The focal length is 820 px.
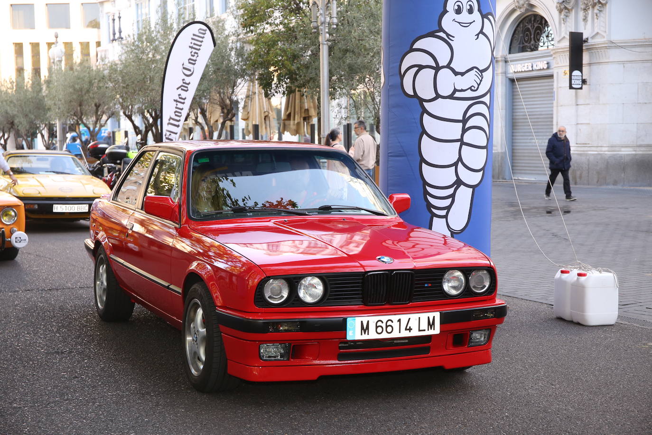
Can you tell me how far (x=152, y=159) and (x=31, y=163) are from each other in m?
9.86

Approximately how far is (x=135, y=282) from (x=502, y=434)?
2921mm

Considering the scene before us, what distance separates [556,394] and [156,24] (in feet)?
102

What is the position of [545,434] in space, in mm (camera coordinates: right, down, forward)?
(1056, 1045, 3969)

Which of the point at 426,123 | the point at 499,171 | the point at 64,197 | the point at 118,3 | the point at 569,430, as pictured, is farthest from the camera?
the point at 118,3

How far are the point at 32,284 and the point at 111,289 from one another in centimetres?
250

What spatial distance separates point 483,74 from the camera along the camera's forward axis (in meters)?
7.15

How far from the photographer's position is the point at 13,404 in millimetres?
4453

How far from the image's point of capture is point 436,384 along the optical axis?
4.86m

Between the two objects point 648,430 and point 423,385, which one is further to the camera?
point 423,385

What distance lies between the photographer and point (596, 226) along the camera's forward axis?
44.5ft

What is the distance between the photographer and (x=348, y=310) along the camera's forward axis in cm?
424

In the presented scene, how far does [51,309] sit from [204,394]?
122 inches

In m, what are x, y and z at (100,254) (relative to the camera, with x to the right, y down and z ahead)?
(-1.85, 0.30, 6.75)

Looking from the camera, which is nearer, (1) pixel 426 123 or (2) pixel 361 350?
(2) pixel 361 350

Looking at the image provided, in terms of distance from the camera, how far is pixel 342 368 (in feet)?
14.0

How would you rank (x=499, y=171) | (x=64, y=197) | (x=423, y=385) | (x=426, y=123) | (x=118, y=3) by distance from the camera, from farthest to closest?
(x=118, y=3), (x=499, y=171), (x=64, y=197), (x=426, y=123), (x=423, y=385)

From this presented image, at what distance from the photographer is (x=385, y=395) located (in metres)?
4.62

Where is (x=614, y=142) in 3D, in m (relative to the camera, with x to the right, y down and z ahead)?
(8.18, -2.12, 23.39)

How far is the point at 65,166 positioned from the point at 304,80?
39.4 ft

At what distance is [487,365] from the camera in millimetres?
5301

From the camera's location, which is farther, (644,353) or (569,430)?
(644,353)

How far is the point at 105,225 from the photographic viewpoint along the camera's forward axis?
6625 mm
